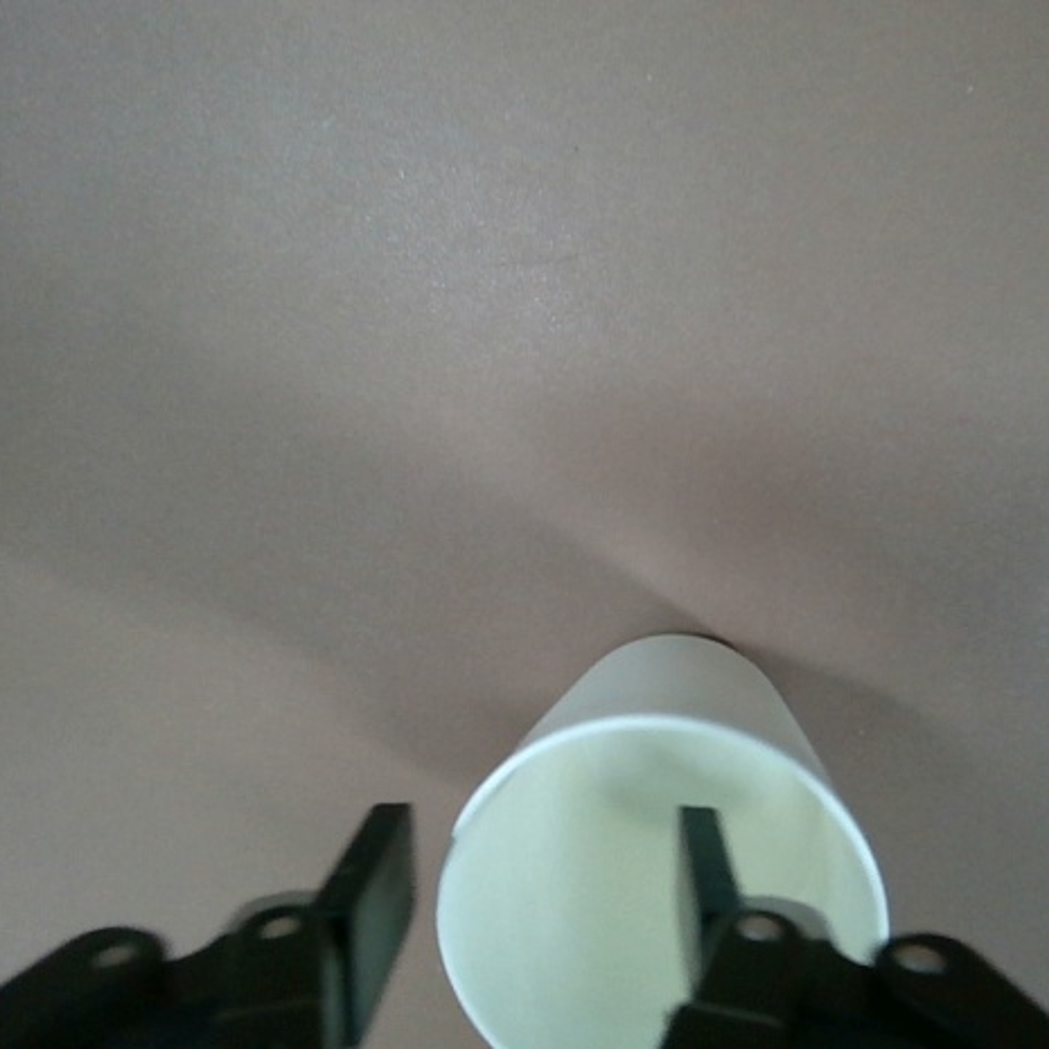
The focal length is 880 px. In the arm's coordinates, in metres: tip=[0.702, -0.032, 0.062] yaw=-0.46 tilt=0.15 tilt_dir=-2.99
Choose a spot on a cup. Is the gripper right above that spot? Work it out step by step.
Cup: pixel (657, 765)
Going straight down, the gripper lands at: (586, 746)
Error right in the picture ~ 0.018 m
Error up in the picture ~ -0.005 m
Picture right, in the arm's axes = (cos(yaw), sin(yaw)) = (cos(-0.46), sin(-0.46)) = (0.896, -0.444)
Picture up, in the arm's axes = (-sin(yaw), cos(yaw)) = (0.444, 0.896)
Move = error right * picture right + error up * picture up = 0.018 * (0.896, -0.444) + (-0.005) * (0.444, 0.896) = (0.014, -0.012) m
New position = tip + move = (0.702, -0.032) + (0.014, -0.012) = (0.716, -0.044) m
Length of the move = sqrt(0.014**2 + (-0.012)**2) = 0.018 m
Lined up (within 0.02 m)? 0.018 < 0.02, so yes
